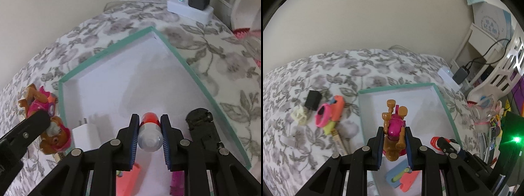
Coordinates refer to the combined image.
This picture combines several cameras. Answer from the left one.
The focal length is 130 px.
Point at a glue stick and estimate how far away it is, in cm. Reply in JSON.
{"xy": [150, 135], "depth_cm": 9.1}
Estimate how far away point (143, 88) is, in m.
0.212
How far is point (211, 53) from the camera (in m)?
0.218
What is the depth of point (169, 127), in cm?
9.2
